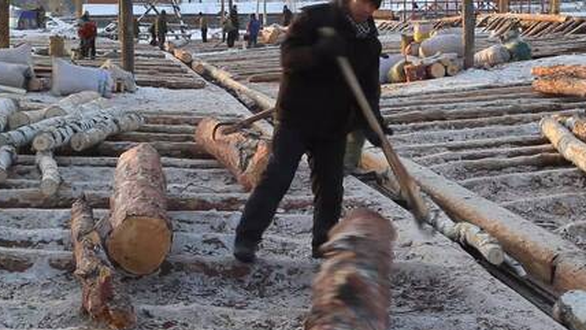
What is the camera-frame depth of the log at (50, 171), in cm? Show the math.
Opposite edges: (45, 151), (52, 195)
Physical span across the line of sight ≈ 31.8 cm
Span in the image = sqrt((52 - 45)^2 + (195 - 151)^2) = 45 px
Focal length ≈ 860 px
Distance = focal length * physical span / span in the image = 860 * 31.8 / 45 = 607.7 cm
